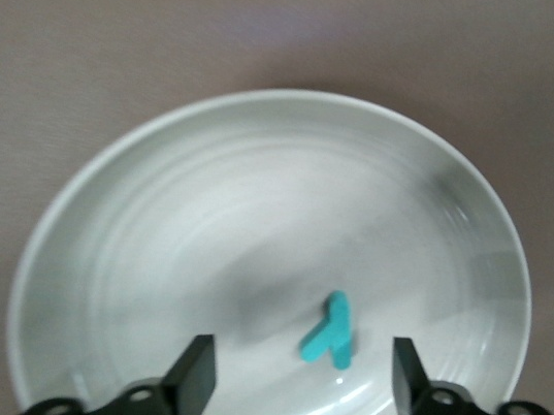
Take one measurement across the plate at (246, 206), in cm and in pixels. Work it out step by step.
Actual size ≈ 18.1 cm
Edge pixels: (18, 272), (526, 272)
Size in pixels = 526 - 18 = 508 px
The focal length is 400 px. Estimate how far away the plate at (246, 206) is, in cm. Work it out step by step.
Depth = focal length · actual size / size in pixels = 400 · 18.1 / 508 = 14.3 cm
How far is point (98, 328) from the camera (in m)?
0.158
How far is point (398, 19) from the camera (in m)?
0.152
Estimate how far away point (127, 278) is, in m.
0.157
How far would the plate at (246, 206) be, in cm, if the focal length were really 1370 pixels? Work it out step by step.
Depth = focal length · actual size / size in pixels = 1370 · 18.1 / 508 = 48.8 cm
